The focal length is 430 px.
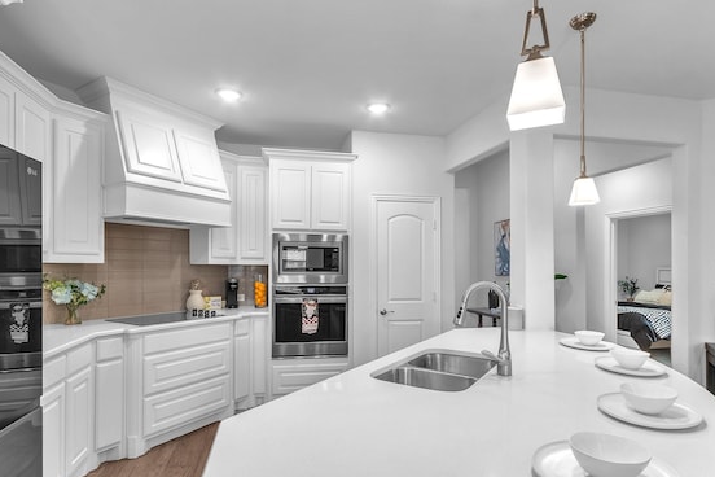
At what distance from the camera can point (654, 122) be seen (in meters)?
3.24

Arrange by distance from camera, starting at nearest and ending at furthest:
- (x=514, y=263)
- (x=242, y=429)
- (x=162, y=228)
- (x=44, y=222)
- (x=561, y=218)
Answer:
(x=242, y=429), (x=44, y=222), (x=514, y=263), (x=162, y=228), (x=561, y=218)

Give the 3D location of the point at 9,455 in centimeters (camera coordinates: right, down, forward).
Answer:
(-122, 76, 148)

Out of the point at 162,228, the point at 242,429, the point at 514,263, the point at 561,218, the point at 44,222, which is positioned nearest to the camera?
the point at 242,429

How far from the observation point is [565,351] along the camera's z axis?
2.10m

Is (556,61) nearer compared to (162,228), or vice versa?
(556,61)

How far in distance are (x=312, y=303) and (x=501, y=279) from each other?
7.60 ft

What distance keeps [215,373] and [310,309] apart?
934 mm

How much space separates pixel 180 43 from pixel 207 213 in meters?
1.38

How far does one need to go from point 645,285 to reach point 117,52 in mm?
7840

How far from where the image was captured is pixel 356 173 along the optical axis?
4010 millimetres

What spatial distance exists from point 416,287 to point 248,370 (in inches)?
67.0

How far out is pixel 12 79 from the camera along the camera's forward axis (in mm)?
2119

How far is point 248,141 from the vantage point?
4.36 metres

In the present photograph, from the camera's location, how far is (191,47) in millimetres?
2406

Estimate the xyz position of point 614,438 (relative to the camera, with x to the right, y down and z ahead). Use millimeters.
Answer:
(531, 415, 904)

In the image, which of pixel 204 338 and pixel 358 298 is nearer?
pixel 204 338

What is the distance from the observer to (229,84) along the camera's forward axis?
9.63 feet

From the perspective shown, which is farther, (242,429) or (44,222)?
(44,222)

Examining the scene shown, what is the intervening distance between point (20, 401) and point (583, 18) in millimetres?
2911

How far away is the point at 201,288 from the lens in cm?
390

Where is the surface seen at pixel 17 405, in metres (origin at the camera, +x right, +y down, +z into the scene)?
(-1.22, 0.60, 1.51)

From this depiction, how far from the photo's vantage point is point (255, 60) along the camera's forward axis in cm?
259
